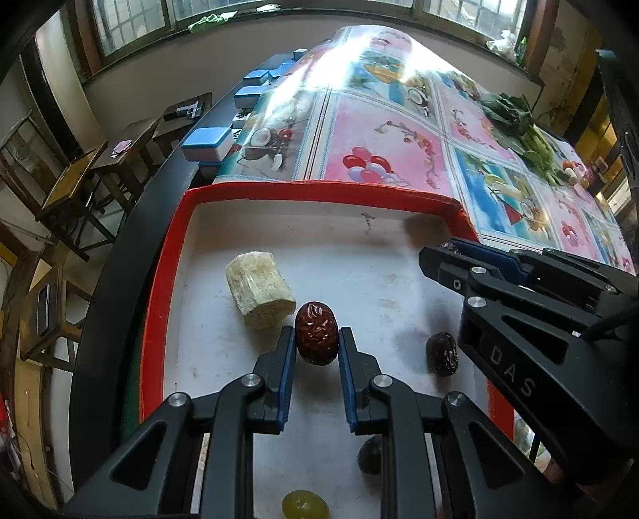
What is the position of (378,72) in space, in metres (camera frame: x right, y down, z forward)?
(0.079, -0.254, 0.233)

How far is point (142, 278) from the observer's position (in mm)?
154

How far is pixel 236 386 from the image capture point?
0.234 feet

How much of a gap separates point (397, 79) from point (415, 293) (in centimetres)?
27.9

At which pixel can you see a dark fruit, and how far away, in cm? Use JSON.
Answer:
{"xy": [370, 458], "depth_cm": 9.2}

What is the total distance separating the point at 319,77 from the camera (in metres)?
0.220

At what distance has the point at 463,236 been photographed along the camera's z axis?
6.14 inches

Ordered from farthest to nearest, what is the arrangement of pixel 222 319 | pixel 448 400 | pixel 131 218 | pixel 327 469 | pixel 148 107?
pixel 148 107 → pixel 131 218 → pixel 222 319 → pixel 327 469 → pixel 448 400

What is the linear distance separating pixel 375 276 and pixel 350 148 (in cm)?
12.0

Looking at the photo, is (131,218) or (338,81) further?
(338,81)

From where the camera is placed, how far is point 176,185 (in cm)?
19.8

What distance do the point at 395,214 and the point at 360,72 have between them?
8.23 inches

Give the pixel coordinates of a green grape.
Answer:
(304,504)

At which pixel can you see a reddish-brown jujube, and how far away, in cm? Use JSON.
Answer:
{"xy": [316, 339], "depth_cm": 11.1}

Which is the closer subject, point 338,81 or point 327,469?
point 327,469

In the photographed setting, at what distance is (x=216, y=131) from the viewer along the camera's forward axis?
184 mm

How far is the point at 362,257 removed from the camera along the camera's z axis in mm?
163

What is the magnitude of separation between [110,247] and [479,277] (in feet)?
5.109

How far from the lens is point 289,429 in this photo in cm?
11.4

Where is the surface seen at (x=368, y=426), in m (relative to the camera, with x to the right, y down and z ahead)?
(0.016, 0.048, 0.063)

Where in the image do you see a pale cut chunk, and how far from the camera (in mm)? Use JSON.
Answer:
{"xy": [260, 290], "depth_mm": 120}

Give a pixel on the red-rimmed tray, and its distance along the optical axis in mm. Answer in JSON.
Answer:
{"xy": [160, 287], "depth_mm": 121}
